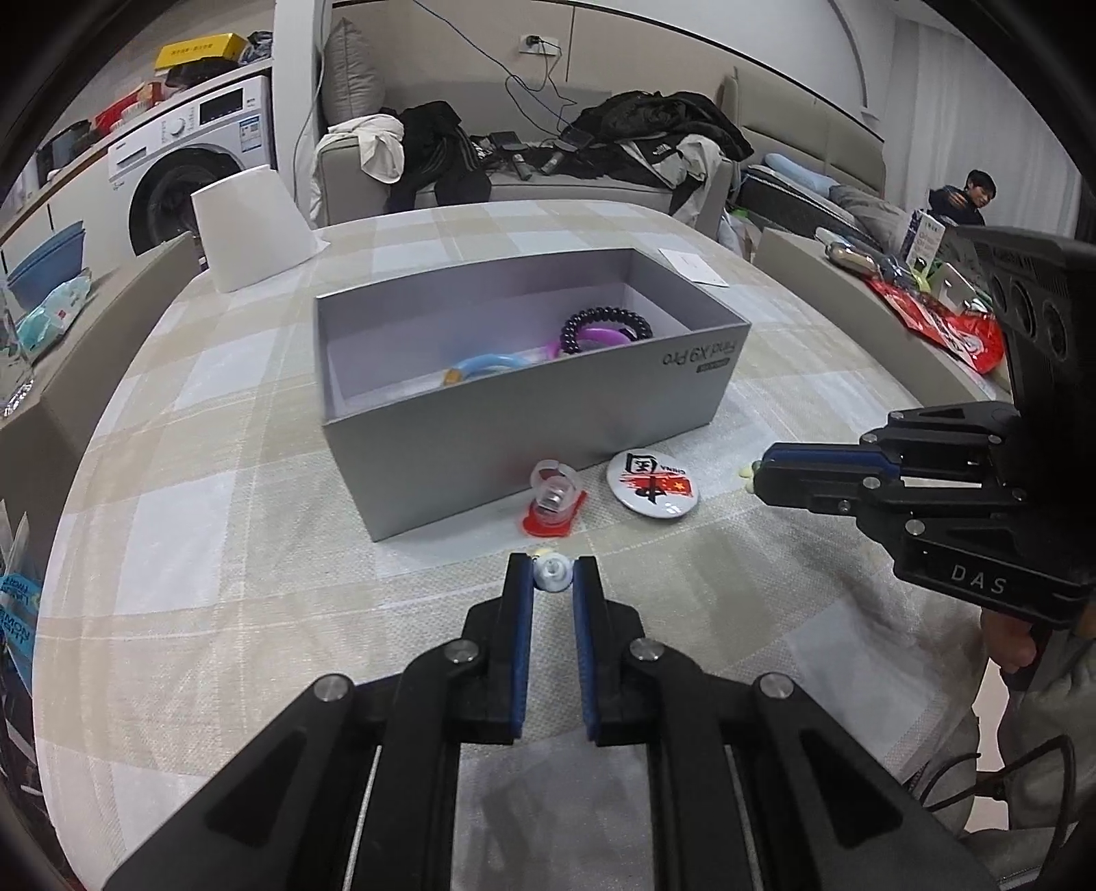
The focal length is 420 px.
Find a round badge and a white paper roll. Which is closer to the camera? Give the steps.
Round badge: at (652, 482), depth ≈ 17.7 cm
White paper roll: at (248, 228), depth ≈ 28.0 cm
Depths: 17.7 < 28.0
Closer to the camera: round badge
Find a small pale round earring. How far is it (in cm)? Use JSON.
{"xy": [553, 571], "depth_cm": 11.6}
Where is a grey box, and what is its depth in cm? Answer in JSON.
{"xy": [520, 417], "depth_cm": 14.6}
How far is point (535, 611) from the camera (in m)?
0.144
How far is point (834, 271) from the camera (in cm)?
34.5
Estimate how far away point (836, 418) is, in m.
0.237
